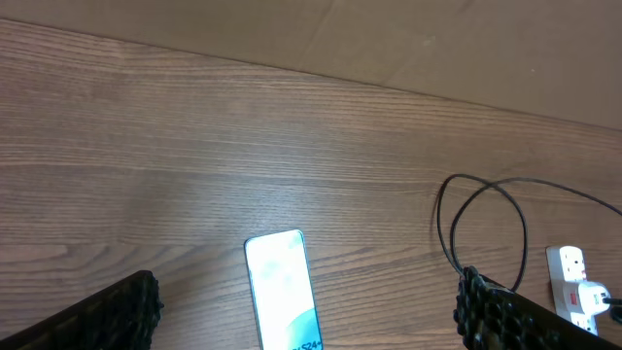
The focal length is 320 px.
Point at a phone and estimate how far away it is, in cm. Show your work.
Position in the image: (288, 322)
Endpoints: (253, 299), (311, 289)
Apparent span = √((311 − 253)² + (299 − 289)²) = 59 px
Physical span ≈ 7.3 cm
Distance from the camera = focal length × physical span ÷ apparent span = 320 × 7.3 ÷ 59 = 39.6 cm
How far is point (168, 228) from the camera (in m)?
0.374
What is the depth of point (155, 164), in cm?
38.3
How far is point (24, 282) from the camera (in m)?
0.322
